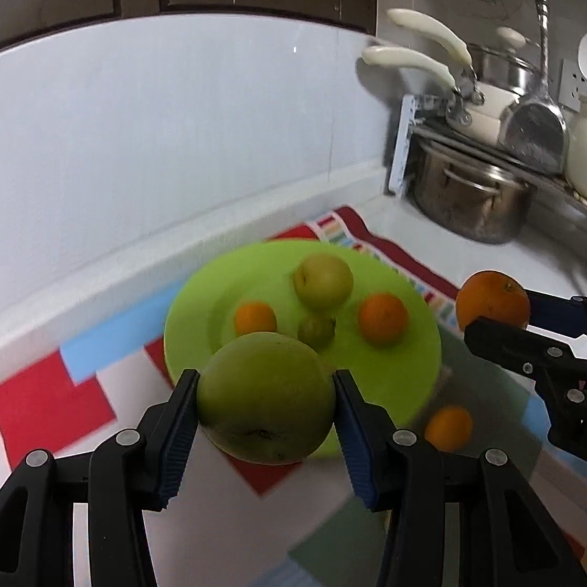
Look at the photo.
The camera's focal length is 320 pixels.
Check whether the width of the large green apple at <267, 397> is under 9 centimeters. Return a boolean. True
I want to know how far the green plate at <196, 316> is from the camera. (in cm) 25.7 centimeters
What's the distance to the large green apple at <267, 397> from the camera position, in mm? 92 millimeters
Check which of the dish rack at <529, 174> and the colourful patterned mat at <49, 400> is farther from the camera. The dish rack
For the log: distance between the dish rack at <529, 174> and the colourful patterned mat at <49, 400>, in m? 0.548 meters
